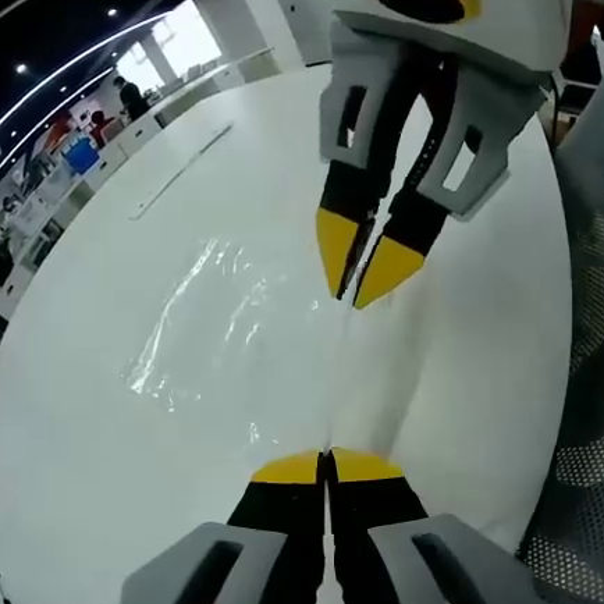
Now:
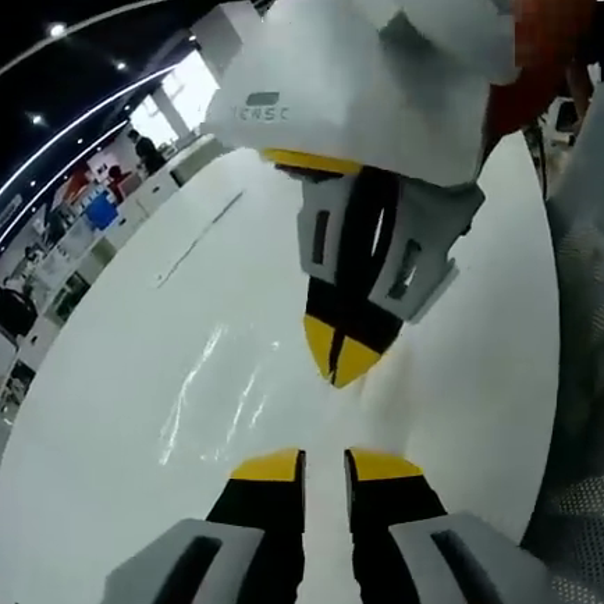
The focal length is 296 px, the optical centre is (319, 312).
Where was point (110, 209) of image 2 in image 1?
[91, 153]
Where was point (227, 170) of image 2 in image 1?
[215, 108]
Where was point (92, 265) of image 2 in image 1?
[68, 210]
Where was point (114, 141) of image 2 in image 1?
[99, 88]
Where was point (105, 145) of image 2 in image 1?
[88, 92]
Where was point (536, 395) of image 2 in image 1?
[550, 341]
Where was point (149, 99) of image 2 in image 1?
[138, 46]
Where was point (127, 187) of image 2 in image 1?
[109, 132]
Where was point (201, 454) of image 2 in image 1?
[178, 393]
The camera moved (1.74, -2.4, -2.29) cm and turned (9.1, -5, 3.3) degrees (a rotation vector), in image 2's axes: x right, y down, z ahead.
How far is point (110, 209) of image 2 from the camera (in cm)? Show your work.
In image 1: (91, 153)
Lens distortion: too large to triangulate
Depth ~ 184.7 cm
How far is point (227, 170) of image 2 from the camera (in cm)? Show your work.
In image 1: (215, 108)
Lens distortion: too large to triangulate
Depth ~ 86.7 cm
